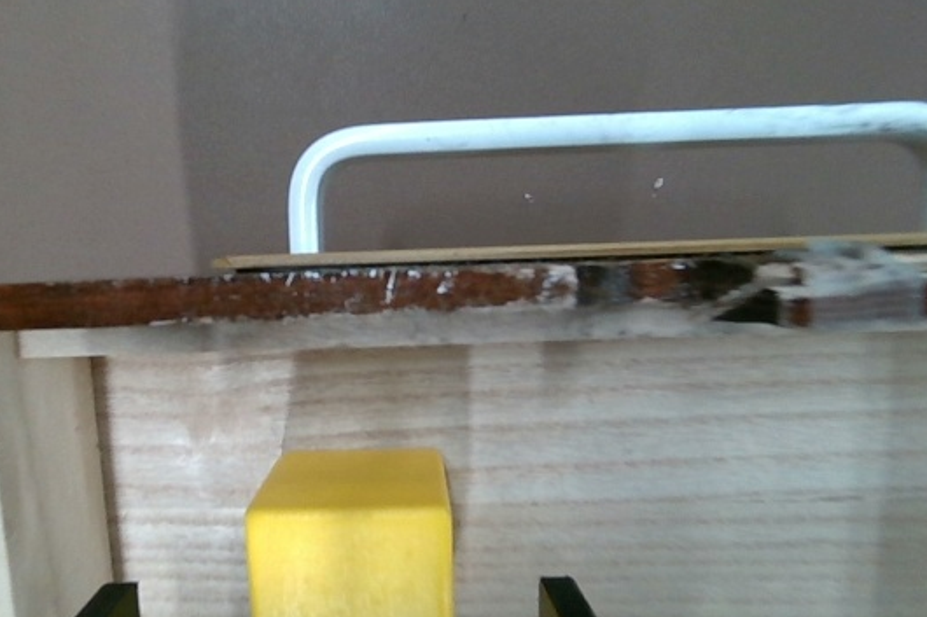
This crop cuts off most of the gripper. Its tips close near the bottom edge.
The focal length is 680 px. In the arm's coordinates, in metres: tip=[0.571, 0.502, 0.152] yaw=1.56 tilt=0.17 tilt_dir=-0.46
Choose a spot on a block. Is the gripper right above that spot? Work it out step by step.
Block: at (352, 574)
Spot straight below the gripper: (340, 591)
Error right in the picture: about 0.004 m
Error up in the picture: about 0.008 m
Picture right, in the arm's axes = (cos(yaw), sin(yaw)) = (cos(1.56), sin(1.56)) = (0.011, 1.000)
Picture up, in the arm's axes = (-sin(yaw), cos(yaw)) = (-1.000, 0.011)
Move = error right * picture right + error up * picture up = 0.004 * (0.011, 1.000) + 0.008 * (-1.000, 0.011) = (-0.008, 0.004) m
Target = tip + move = (0.571, 0.502) + (-0.008, 0.004) = (0.563, 0.506) m
Length of the move = sqrt((-0.008)^2 + 0.004^2) = 0.009 m
Lined up (within 0.02 m)? 0.009 < 0.02, so yes
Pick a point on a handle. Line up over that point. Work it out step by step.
Handle: at (609, 130)
Spot straight below the gripper: (340, 591)
Error right in the picture: about 0.064 m
Error up in the picture: about 0.108 m
Picture right, in the arm's axes = (cos(yaw), sin(yaw)) = (cos(1.56), sin(1.56)) = (0.011, 1.000)
Picture up, in the arm's axes = (-sin(yaw), cos(yaw)) = (-1.000, 0.011)
Move = error right * picture right + error up * picture up = 0.064 * (0.011, 1.000) + 0.108 * (-1.000, 0.011) = (-0.107, 0.065) m
Target = tip + move = (0.571, 0.502) + (-0.107, 0.065) = (0.464, 0.567) m
Length of the move = sqrt((-0.107)^2 + 0.065^2) = 0.125 m
Lined up before moving (within 0.02 m)? 0.125 >= 0.02, so no
